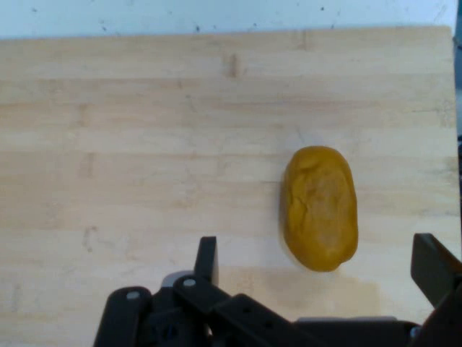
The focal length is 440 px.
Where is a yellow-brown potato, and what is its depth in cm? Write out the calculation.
Pixel: (318, 187)
Opposite edges: (315, 147), (324, 270)
Apparent size = √((324 - 315)² + (270 - 147)²) = 123 px
Physical size ≈ 9.1 cm
Depth = focal length · physical size / apparent size = 440 · 9.1 / 123 = 32.6 cm
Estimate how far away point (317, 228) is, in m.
0.309
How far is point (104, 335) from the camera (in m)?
0.104
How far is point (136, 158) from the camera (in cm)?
40.4
